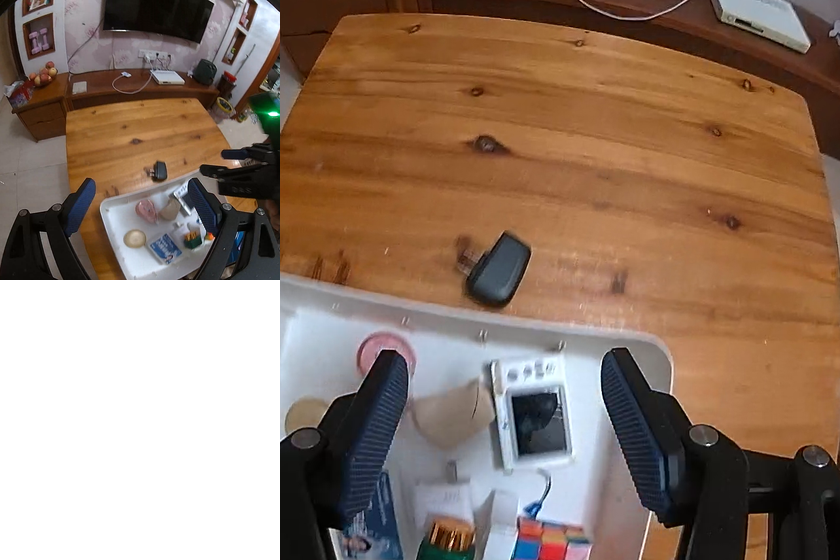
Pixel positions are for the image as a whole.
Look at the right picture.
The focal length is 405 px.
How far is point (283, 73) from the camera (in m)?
1.226
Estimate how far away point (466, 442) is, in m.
0.292
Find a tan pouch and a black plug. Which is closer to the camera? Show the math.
Tan pouch: pixel (451, 415), depth ≈ 27.7 cm
Black plug: pixel (499, 270), depth ≈ 31.4 cm
Compare the depths: 27.7 < 31.4
Answer: tan pouch
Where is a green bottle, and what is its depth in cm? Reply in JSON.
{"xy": [444, 550], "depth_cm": 21.3}
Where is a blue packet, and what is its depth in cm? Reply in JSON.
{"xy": [376, 527], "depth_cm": 23.9}
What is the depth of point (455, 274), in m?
0.338
